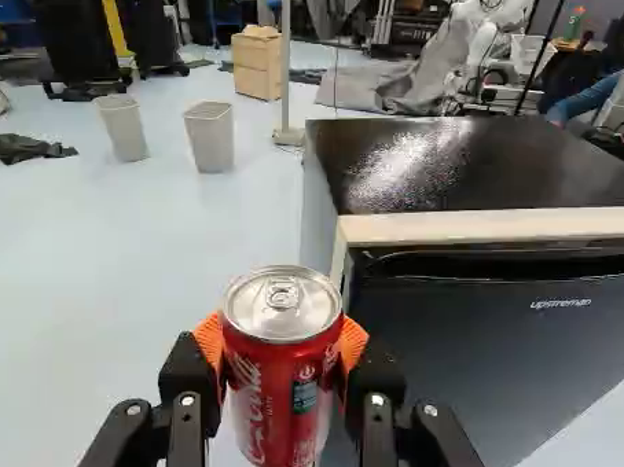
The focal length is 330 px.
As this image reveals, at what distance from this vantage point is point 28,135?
2.67 m

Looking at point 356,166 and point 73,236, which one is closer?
point 356,166

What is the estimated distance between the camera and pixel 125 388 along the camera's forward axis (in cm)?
92.8

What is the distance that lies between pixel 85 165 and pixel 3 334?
1511 mm

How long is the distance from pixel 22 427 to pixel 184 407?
44.59 inches

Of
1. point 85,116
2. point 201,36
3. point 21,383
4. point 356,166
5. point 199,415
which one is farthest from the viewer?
point 201,36

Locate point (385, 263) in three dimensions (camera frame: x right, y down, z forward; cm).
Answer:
(7.5, 3.2, 34.6)

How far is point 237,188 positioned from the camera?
6.649ft

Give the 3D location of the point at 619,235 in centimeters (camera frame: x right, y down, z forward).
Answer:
(34.2, 0.4, 39.1)

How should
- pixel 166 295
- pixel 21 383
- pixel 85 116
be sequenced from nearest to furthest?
pixel 21 383 < pixel 166 295 < pixel 85 116

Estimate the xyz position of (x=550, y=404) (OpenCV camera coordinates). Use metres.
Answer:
(0.392, 0.283, 0.543)

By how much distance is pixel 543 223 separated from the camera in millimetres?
401

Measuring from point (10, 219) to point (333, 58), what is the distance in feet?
17.01

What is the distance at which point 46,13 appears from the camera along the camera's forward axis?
317.1 centimetres

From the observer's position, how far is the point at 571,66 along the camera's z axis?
2471mm

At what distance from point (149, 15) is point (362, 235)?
4.96 meters

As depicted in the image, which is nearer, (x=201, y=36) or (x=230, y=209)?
(x=230, y=209)

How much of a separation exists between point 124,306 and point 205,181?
1077mm

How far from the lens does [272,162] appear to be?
92.95 inches

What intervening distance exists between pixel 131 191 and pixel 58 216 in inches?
16.20

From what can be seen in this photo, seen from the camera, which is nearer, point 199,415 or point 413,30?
point 199,415

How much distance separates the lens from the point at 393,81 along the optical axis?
3.79 m

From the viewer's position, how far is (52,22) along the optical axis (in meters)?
3.24
